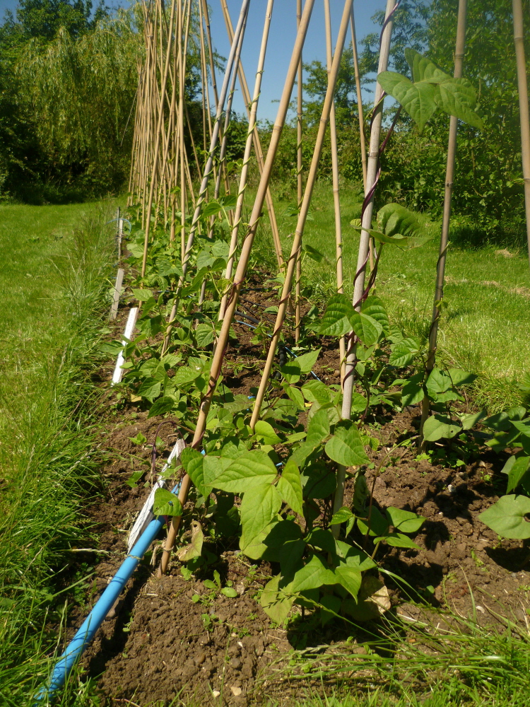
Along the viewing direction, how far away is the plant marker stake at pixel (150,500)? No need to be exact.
Approx. 42in.
